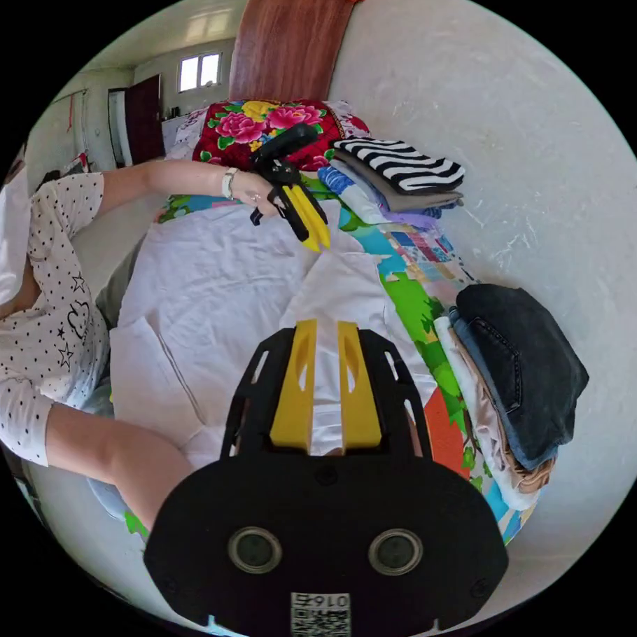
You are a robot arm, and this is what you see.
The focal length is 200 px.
What's the camera depth reading for the point at (460,302), in mm? A rough figure will do.
408 millimetres.
I'd like the distance from the camera to the point at (407,228). (in mm) A rough figure will do.
794 millimetres.
Tell me the distance between the point at (466,276) and the point at (407,228). (in mm) A rough figure will do.
341 millimetres.
What's the straight distance from the point at (488,286) over to the point at (467,430), in mm? A rough figure will do.
370 millimetres.
